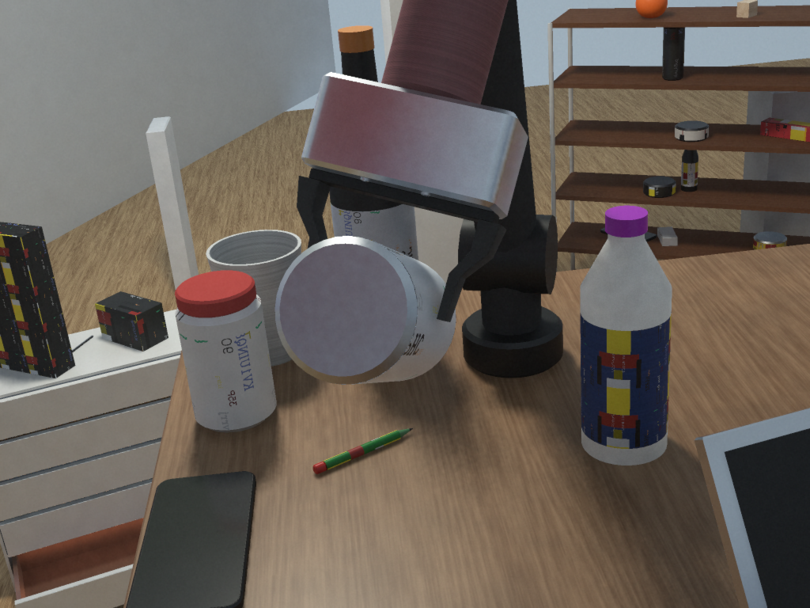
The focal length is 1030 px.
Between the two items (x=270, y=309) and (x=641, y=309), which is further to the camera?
(x=270, y=309)

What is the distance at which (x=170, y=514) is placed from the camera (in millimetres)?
764

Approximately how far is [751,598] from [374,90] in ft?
1.013

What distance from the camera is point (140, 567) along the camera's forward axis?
0.710m

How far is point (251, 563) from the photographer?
71.7 centimetres

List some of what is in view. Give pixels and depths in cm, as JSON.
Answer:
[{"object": "jar", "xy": [225, 351], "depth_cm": 83.9}, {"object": "bottle", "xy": [625, 345], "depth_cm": 74.5}]

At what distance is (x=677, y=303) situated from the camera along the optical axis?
103.4 cm

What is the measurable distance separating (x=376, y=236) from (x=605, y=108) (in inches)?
161.64

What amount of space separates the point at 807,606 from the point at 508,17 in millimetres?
458

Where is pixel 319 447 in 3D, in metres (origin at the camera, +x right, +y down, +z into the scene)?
(-0.070, 0.117, 0.845)

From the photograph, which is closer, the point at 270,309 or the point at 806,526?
the point at 806,526

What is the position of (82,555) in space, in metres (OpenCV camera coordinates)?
(-0.642, 0.501, 2.059)

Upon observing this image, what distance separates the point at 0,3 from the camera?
11.294ft

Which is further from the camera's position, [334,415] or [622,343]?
[334,415]

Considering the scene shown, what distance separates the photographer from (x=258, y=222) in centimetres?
377.6

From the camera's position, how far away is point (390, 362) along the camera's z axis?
0.506m

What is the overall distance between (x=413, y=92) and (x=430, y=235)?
1.600 m

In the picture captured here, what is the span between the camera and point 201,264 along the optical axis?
3.446 meters
